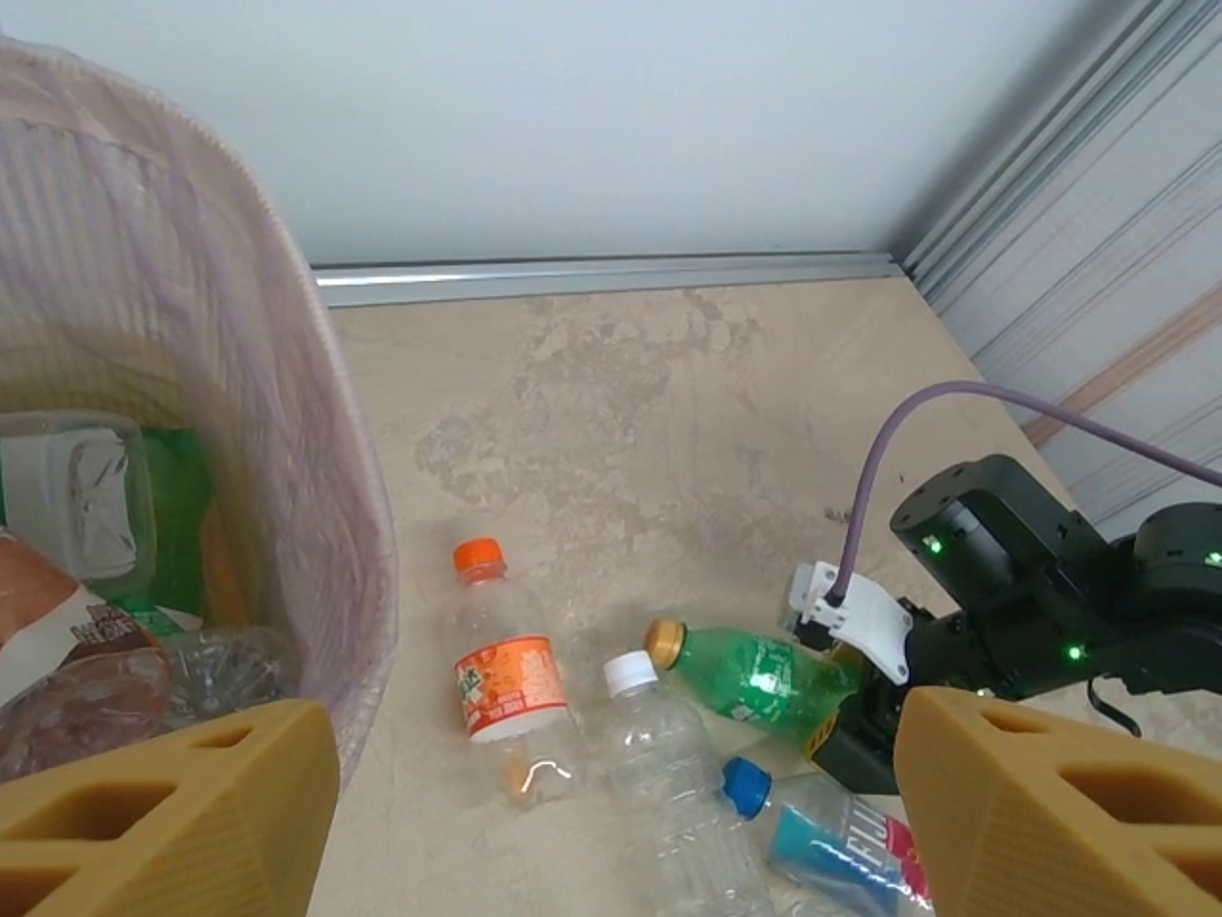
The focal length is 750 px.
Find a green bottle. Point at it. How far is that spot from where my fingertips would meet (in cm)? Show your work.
Where the fingertips would meet: at (609, 725), depth ~ 9.4 cm
Green bottle: at (757, 679), depth ~ 46.3 cm
Ahead = object depth - fingertip depth = 46.3 - 9.4 = 36.9 cm
Right of the fingertips ~ 9.5 cm
Down from the fingertips ~ 10.6 cm
Distance = sqrt(ahead**2 + right**2 + down**2) = sqrt(36.9**2 + 9.5**2 + 10.6**2) = 39.6 cm
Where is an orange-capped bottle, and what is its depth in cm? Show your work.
Pixel: (510, 692)
Opposite edges: (467, 543), (543, 800)
Size in the image = sqrt((543 - 467)**2 + (800 - 543)**2) = 268 px
Physical size ~ 15.8 cm
Distance = focal length * physical size / size in the image = 750 * 15.8 / 268 = 44.2 cm
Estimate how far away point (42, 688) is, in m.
0.171
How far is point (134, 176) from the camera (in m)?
0.234
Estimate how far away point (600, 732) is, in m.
0.467
